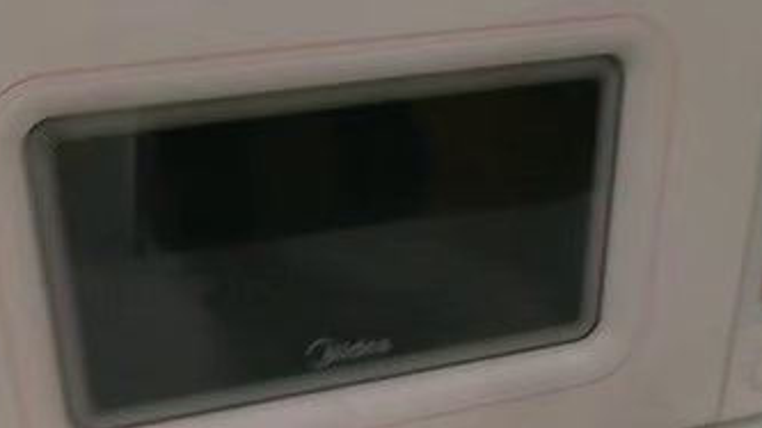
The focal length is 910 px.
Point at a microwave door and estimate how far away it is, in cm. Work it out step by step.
Position in the image: (312, 250)
Opposite edges: (46, 278), (605, 211)
Apparent span = sqrt((605 - 46)^2 + (278 - 211)^2) = 563 px
Physical span ≈ 22.5 cm
Depth = focal length * physical span / apparent span = 910 * 22.5 / 563 = 36.4 cm
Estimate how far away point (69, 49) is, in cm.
28.5
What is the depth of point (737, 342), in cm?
41.4
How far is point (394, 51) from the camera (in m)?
0.315
